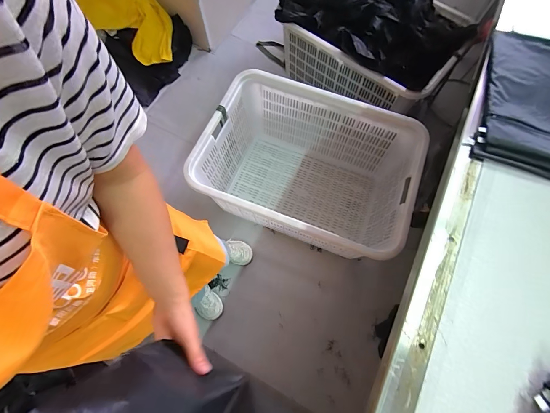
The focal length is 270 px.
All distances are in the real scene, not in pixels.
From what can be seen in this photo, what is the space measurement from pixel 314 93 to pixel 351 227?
624 millimetres

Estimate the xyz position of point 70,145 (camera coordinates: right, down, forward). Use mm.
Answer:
(-159, -48, 214)

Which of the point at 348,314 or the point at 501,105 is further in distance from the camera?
the point at 348,314

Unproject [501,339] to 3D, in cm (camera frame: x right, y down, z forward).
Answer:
(34.1, 19.9, 40.4)

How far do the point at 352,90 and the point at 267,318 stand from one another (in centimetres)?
111.6

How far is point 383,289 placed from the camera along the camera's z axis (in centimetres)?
111.8

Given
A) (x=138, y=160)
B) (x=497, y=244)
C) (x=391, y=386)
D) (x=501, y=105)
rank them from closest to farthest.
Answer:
(x=138, y=160) → (x=391, y=386) → (x=497, y=244) → (x=501, y=105)

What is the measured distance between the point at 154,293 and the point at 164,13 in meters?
1.64

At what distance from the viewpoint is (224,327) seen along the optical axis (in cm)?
113.9

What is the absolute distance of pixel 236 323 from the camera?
1147 mm

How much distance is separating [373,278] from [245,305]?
556mm

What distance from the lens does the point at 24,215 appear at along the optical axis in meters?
0.19

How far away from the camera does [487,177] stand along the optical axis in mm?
497

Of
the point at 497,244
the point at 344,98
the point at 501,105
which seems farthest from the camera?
the point at 344,98

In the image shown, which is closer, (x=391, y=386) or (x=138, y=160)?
(x=138, y=160)

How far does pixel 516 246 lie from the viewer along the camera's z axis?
45.3cm

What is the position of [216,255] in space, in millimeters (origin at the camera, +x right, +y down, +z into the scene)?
(-153, 129, 721)

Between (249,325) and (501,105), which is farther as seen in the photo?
(249,325)

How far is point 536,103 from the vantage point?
55.0 centimetres

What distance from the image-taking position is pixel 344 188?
1350 millimetres

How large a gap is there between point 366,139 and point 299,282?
2.302 feet

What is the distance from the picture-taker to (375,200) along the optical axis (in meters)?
1.29

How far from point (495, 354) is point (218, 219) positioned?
1.04 metres
